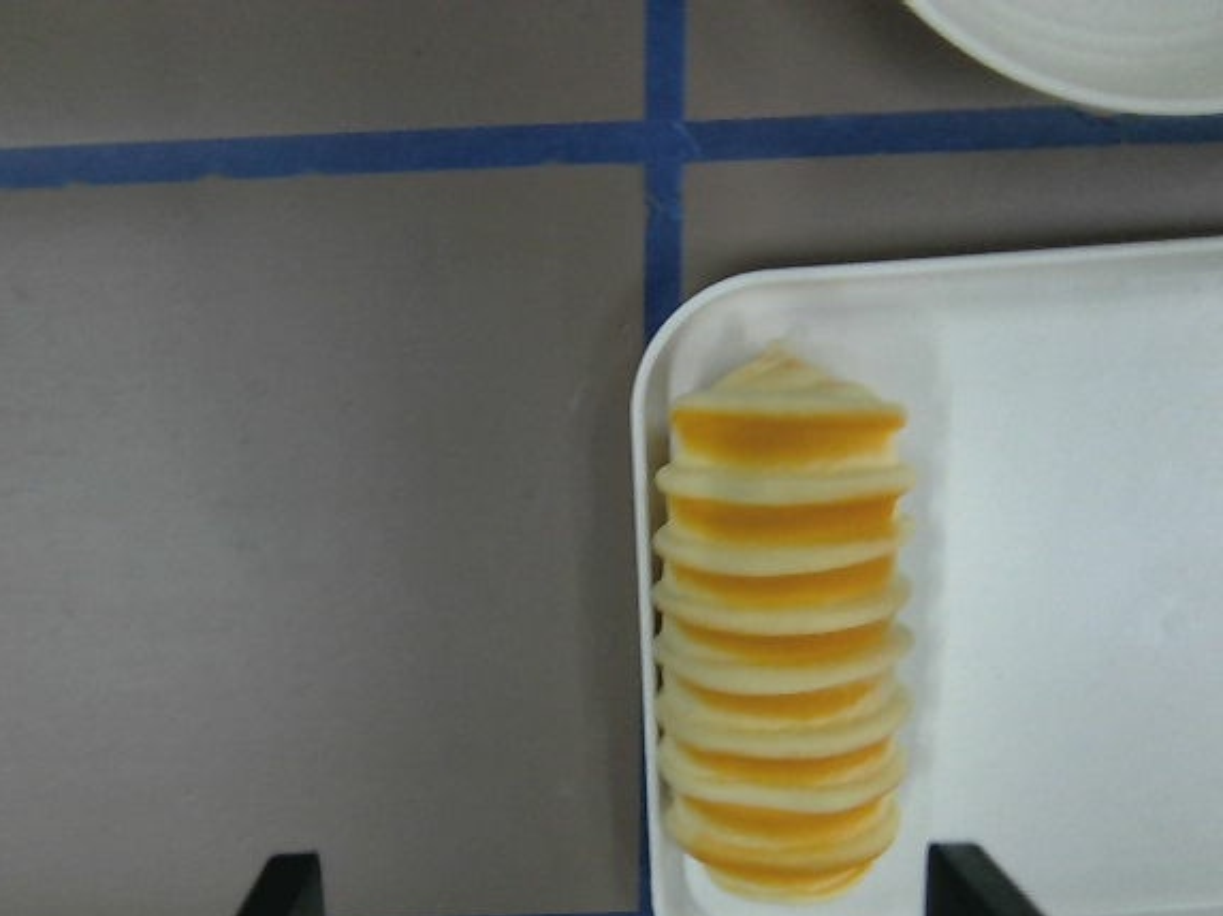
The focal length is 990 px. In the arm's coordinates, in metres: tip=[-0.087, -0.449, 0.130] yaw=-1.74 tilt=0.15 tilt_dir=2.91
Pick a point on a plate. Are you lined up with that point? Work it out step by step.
Plate: pixel (1055, 372)
Going straight down, the gripper lands at: (589, 594)
Offset right in the picture ~ 0.125 m
Offset up in the picture ~ 0.062 m
Picture right, in the arm's axes = (cos(yaw), sin(yaw)) = (cos(-1.74), sin(-1.74)) = (-0.168, -0.986)
Picture up, in the arm's axes = (-sin(yaw), cos(yaw)) = (0.986, -0.168)
Move = offset right * picture right + offset up * picture up = 0.125 * (-0.168, -0.986) + 0.062 * (0.986, -0.168) = (0.040, -0.134) m
Goal = tip + move = (-0.087, -0.449) + (0.040, -0.134) = (-0.047, -0.583) m
Length of the move = sqrt(0.040**2 + (-0.134)**2) = 0.140 m
Lined up (within 0.02 m)? 0.140 >= 0.02, so no
